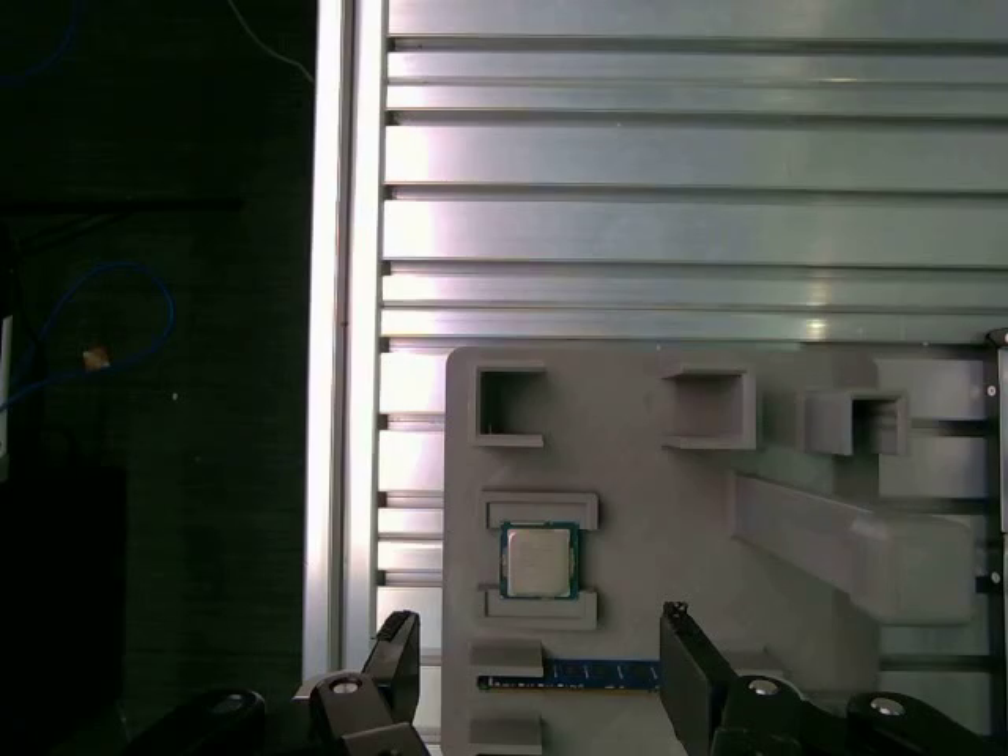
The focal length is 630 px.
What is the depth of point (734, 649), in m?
0.308
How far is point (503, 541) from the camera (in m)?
0.299
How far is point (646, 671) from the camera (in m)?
0.297
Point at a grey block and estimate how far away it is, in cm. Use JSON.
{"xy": [506, 504], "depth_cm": 30.2}
